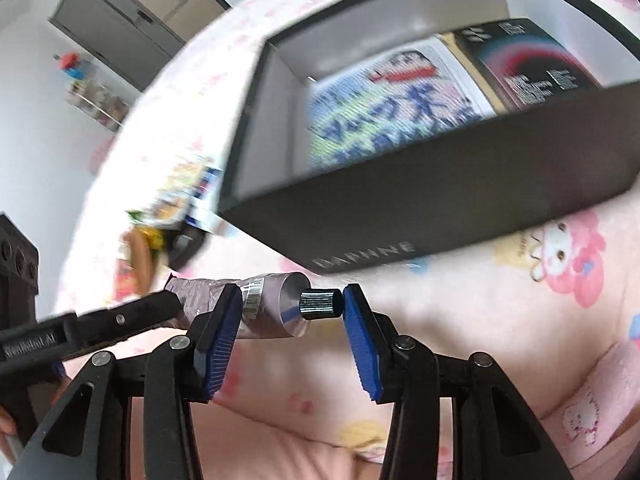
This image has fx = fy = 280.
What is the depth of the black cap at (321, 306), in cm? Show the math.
True size ~ 1.3 cm
Endpoints: (321, 289), (321, 319)
Size in pixels = 319 - 289 = 30 px
Depth = focal length * true size / size in pixels = 280 * 1.3 / 30 = 12.1 cm
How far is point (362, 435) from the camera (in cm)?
11.2
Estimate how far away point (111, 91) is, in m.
1.942
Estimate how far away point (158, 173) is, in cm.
38.3
